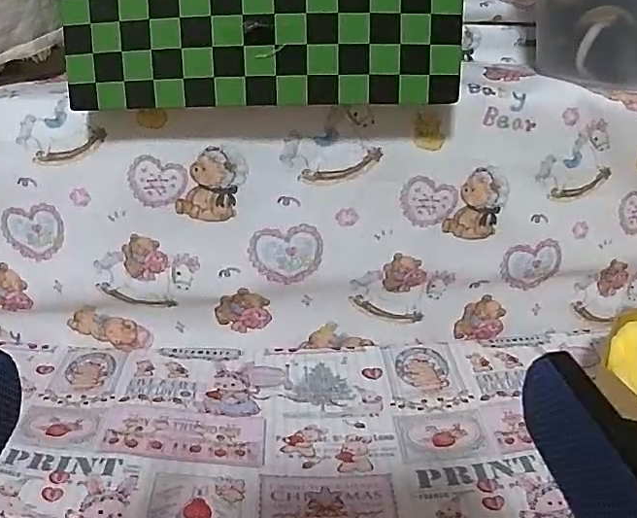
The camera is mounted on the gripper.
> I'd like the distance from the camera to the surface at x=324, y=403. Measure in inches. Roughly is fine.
11
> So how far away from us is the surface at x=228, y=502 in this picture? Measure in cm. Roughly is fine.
22
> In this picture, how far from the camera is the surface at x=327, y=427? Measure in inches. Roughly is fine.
11
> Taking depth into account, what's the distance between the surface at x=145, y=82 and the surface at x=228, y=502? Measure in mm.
179
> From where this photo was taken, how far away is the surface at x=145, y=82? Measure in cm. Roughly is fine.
24
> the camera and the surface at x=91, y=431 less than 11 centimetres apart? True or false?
False
